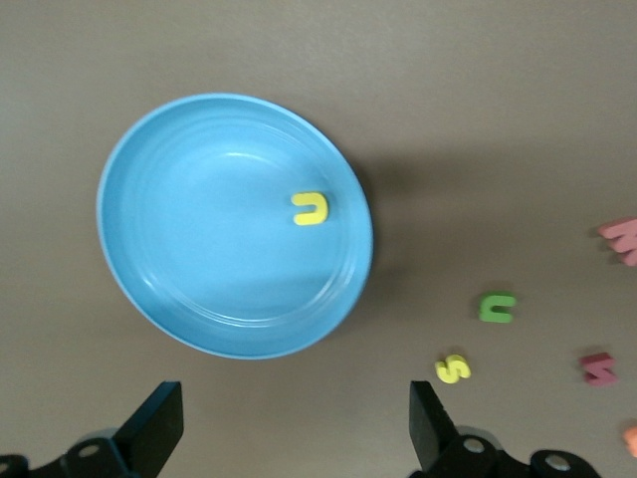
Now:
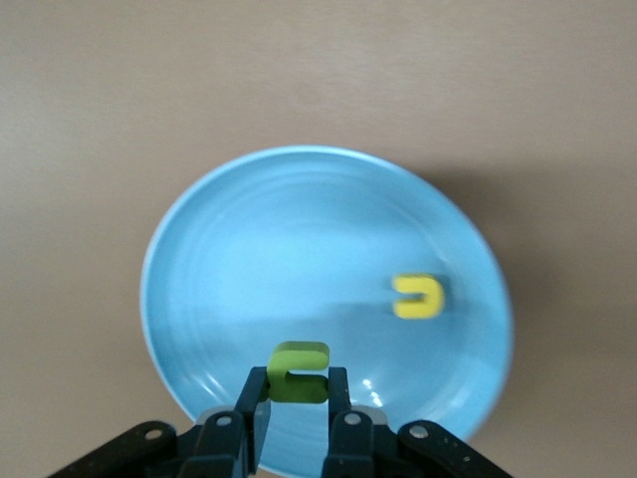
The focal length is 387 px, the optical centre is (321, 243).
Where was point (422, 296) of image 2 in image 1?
[313, 207]
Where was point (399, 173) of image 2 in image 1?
[287, 110]
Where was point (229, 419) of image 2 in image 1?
on the gripper
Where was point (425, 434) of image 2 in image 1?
on the gripper
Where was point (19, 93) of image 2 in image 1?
out of view
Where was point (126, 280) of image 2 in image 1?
[85, 202]
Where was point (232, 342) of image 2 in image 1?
[173, 249]
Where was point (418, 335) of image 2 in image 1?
[313, 238]
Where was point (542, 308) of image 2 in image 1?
[401, 216]
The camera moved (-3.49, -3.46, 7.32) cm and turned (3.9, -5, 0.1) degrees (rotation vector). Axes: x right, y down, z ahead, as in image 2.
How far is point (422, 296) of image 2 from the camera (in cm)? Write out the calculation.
Match in image 1: (313, 207)
Lens distortion: small
Corrected for the turn = (313, 207) rotated by (-3.9, 5, -0.1) degrees = (347, 233)
Disparity in x = 347 − 422 = -75 px
Pixels from centre = 347 − 321 = 26 px
Depth = (focal length × move right − pixels from centre × move ahead) / disparity = (387 × (-3.49) − 26 × 7.32) / (-75) = (-1350.63 − 190.32) / (-75) = -1540.95 / (-75) = 20.5 cm
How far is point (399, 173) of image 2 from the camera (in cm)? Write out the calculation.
Match in image 1: (287, 110)
Lens distortion: small
Corrected for the turn = (287, 110) rotated by (-3.9, 5, -0.1) degrees = (321, 139)
Disparity in x = 321 − 399 = -78 px
Pixels from centre = 321 − 321 = 0 px
Depth = (focal length × move right − pixels from centre × move ahead) / disparity = (387 × (-3.49) − 0 × 7.32) / (-78) = (-1350.63 − 0) / (-78) = -1350.63 / (-78) = 17.3 cm
